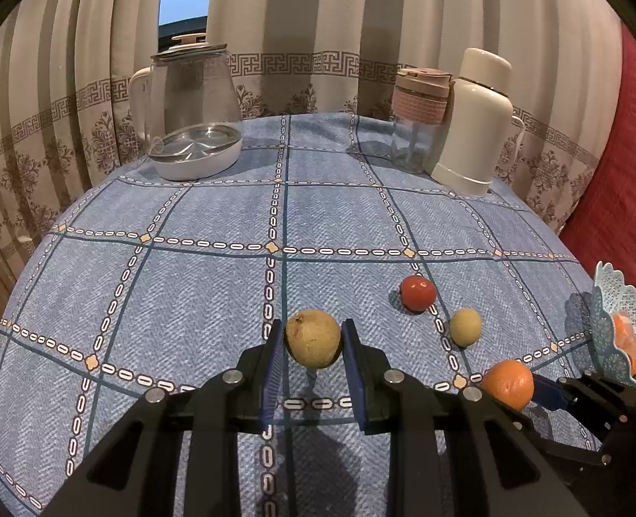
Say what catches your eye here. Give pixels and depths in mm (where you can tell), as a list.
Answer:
- table (155, 277): 181 mm
- glass kettle (193, 112)
- yellowish-brown fruit (314, 339): 107 mm

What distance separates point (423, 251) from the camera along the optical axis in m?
0.24

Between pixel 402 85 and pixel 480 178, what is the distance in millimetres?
191

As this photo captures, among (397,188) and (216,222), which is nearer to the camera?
(216,222)

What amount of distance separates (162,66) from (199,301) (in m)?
0.30

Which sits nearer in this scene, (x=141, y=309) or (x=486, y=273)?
(x=141, y=309)

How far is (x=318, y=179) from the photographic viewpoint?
0.33m

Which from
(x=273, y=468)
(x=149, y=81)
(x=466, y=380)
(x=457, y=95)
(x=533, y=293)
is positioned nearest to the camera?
(x=273, y=468)

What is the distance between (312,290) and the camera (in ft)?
0.64

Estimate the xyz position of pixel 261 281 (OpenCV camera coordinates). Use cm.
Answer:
(-4.3, 1.7, 19.5)

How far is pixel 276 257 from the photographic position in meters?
0.22

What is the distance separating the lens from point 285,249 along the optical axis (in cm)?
22.4

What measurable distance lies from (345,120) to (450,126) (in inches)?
7.61

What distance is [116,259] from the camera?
0.18 m

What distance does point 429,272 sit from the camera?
0.22m

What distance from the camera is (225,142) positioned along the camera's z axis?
1.110ft

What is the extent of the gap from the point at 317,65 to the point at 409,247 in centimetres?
40.5

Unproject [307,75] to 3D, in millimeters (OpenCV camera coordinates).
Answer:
(-20, -379, 444)
